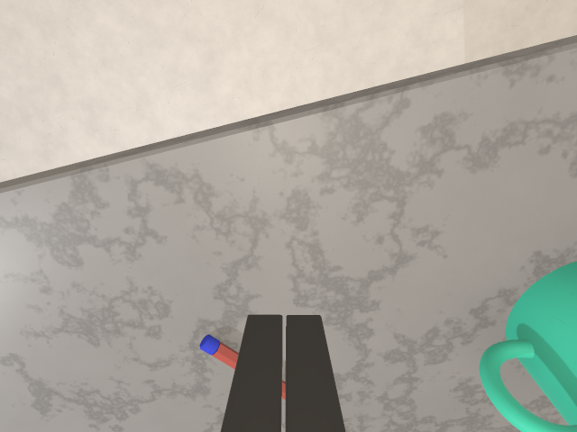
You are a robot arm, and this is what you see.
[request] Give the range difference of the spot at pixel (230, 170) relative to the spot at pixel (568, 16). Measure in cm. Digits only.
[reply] -68.3
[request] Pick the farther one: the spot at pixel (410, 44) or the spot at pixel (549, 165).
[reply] spot at pixel (410, 44)
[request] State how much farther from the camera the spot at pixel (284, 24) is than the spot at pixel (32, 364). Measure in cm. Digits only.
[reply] 63.3
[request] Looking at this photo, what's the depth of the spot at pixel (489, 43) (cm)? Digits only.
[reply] 88.1
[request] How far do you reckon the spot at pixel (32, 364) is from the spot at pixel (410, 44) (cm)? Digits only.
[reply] 98.1
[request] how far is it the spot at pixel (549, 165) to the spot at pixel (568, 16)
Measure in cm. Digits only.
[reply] 101.1
